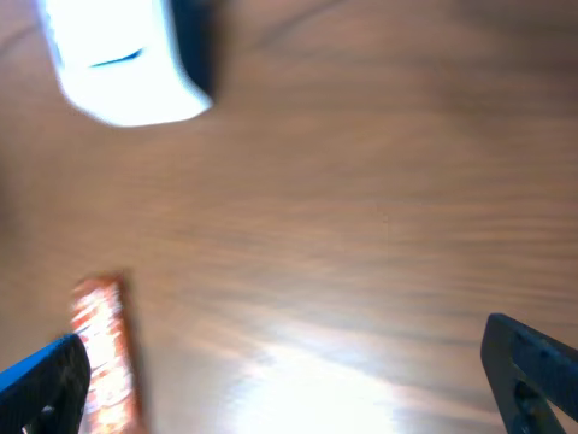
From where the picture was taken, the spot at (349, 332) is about 267 mm away.
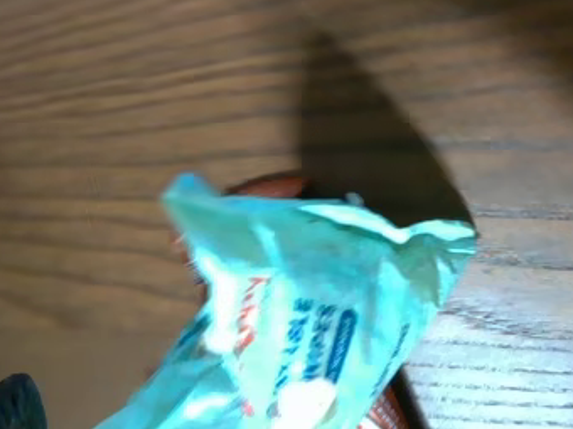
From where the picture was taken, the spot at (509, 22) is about 136 mm away.
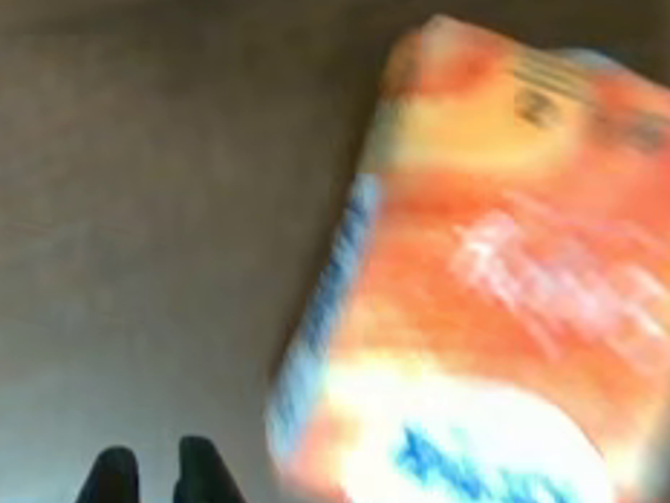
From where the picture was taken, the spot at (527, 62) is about 141 mm away.
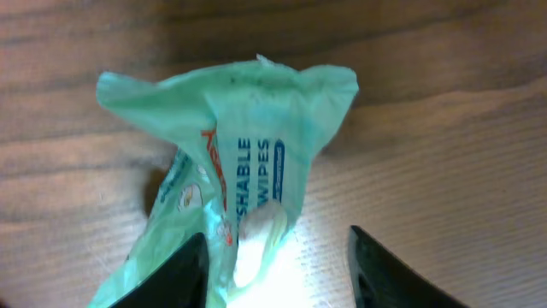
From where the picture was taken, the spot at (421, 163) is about 135 mm away.
